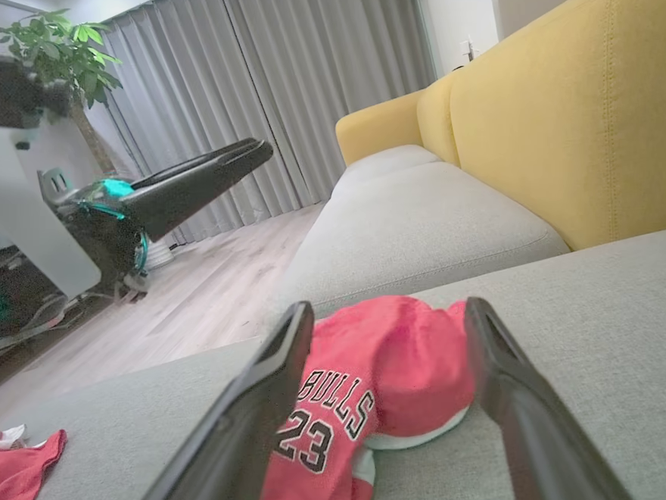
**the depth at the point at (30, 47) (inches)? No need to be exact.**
111in, roughly.

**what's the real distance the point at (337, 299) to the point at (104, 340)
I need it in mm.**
The distance is about 1853mm.

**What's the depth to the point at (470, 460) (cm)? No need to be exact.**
The point at (470, 460) sits about 20cm away.

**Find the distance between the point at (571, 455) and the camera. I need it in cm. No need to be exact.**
5cm from the camera.

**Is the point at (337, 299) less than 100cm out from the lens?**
yes

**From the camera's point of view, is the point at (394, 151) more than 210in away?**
no

